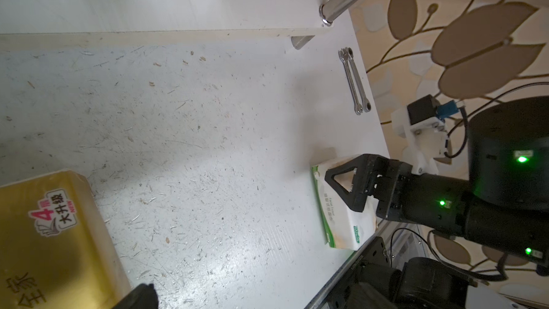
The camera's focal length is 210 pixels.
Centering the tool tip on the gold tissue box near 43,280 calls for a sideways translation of 12 centimeters to the left.
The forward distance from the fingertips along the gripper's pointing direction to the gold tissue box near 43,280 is 2 centimeters.
